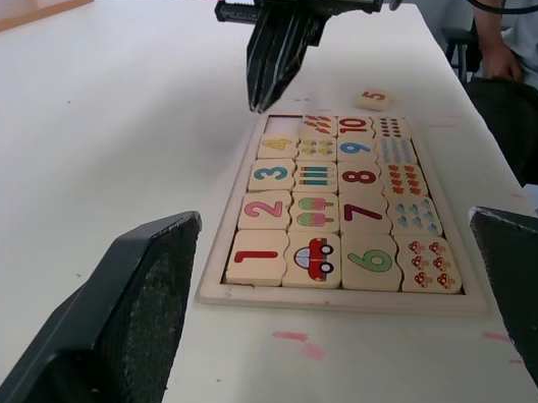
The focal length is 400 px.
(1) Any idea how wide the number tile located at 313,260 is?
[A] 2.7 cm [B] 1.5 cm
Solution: A
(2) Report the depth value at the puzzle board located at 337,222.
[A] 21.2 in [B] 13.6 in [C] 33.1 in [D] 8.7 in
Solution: D
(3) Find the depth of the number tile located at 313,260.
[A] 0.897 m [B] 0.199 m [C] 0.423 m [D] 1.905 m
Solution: B
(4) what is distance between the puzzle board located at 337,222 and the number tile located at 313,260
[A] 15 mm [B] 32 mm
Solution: B
